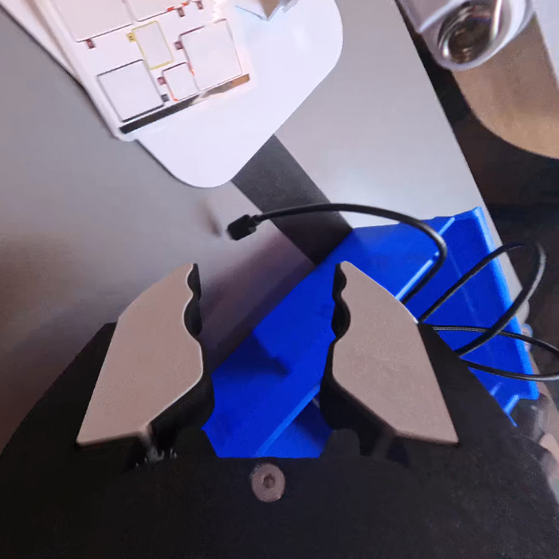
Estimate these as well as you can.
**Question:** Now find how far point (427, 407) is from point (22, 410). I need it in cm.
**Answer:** 22.7 cm

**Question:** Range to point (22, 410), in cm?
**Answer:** 17.1 cm

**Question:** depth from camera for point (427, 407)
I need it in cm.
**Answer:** 6.7 cm

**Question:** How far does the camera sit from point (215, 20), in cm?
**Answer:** 16.8 cm

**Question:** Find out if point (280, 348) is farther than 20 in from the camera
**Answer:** no

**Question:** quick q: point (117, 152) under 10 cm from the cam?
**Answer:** no

